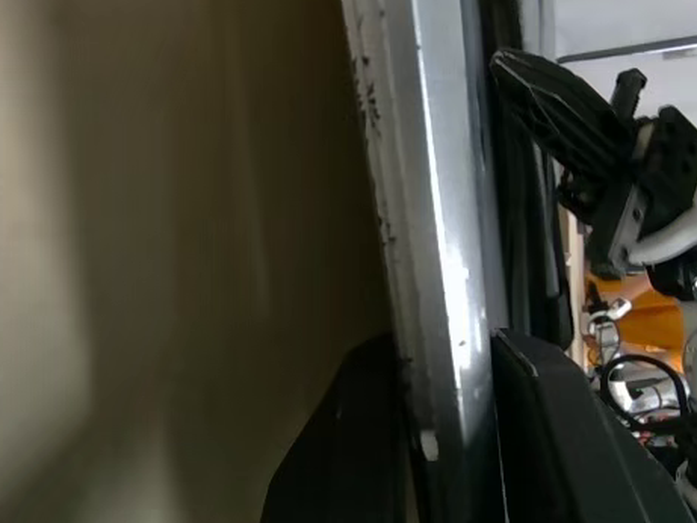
Q: Relative to point <6, 111>, how far back does point <194, 334> sit (inches)? Leave out the unit.
A: 0.8
Q: How much distance separates the camera from point <92, 171> (inches)? Leave out the unit.
A: 3.1
Q: distance camera point <106, 286>
Answer in inches. Leave out the unit.
A: 3.1
Q: How far does the camera sit from point <11, 488> (inches)? Leave out the unit.
A: 2.7
Q: What distance separates point <179, 513> from the camera (inches)? Leave out the unit.
A: 3.4
Q: At what distance from the camera does point <333, 430> appear (inches)? Leave out the unit.
A: 2.8
